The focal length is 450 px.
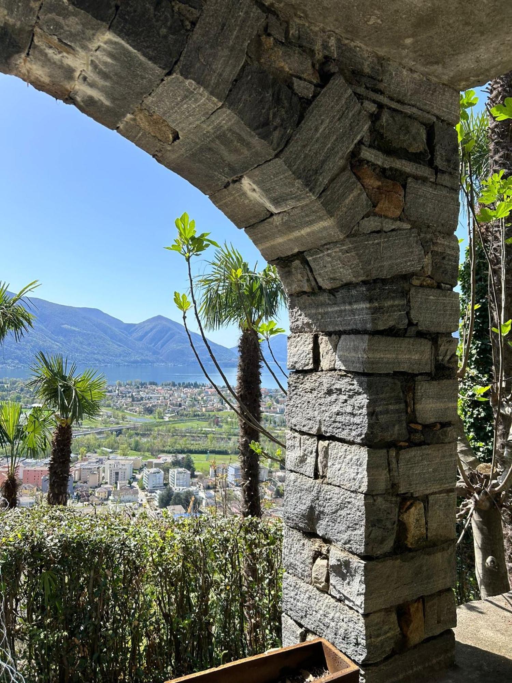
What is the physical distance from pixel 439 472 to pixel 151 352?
88.0 feet

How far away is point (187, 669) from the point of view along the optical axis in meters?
2.75

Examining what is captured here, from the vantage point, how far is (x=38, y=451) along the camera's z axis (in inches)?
281

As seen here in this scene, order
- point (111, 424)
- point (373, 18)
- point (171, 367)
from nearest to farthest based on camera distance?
point (373, 18), point (111, 424), point (171, 367)

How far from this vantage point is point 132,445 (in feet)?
45.0

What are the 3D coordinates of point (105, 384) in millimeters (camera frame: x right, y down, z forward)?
(-2521, 711, 7461)

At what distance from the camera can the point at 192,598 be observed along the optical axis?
288 centimetres

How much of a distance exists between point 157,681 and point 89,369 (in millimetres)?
5420

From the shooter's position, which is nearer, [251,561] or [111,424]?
[251,561]

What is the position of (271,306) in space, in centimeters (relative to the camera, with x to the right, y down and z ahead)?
(22, -51, 654)

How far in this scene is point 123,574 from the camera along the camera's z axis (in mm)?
2725

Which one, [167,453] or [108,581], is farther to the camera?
[167,453]

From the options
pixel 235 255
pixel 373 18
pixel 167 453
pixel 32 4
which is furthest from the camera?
pixel 167 453

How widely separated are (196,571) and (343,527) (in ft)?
5.83

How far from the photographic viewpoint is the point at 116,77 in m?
1.23

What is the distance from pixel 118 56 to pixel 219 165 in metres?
0.43

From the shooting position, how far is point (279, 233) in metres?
1.65

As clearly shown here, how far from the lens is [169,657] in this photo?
2.76 metres

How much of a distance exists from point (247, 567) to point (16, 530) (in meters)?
1.44

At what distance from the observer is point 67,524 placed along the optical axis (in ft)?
9.23

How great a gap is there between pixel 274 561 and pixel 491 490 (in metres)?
1.42

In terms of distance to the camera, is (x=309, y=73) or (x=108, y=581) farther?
(x=108, y=581)

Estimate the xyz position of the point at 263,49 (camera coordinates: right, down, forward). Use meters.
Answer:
(0.02, -0.87, 1.33)
